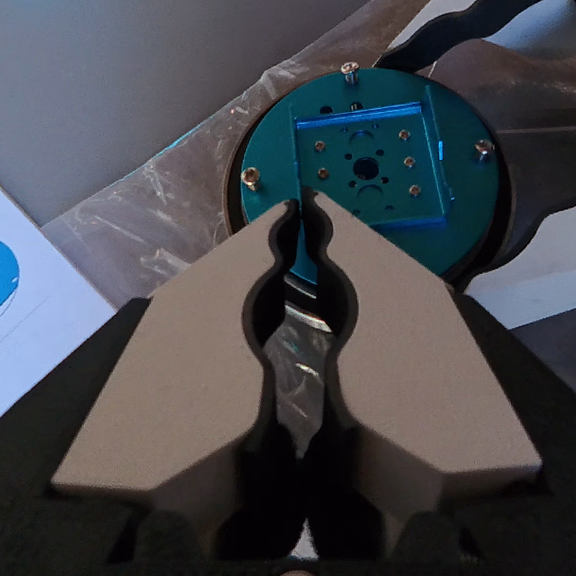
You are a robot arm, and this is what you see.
Pick the nearer of the spot at pixel (x=86, y=503) and the spot at pixel (x=174, y=179).
The spot at pixel (x=86, y=503) is closer to the camera.
What is the depth value of the spot at pixel (x=57, y=232)?
That's 0.189m.
Give me the depth of the spot at pixel (x=51, y=473).
About 0.069m from the camera.
camera to the spot at pixel (x=72, y=385) distance pls
0.081m, roughly.
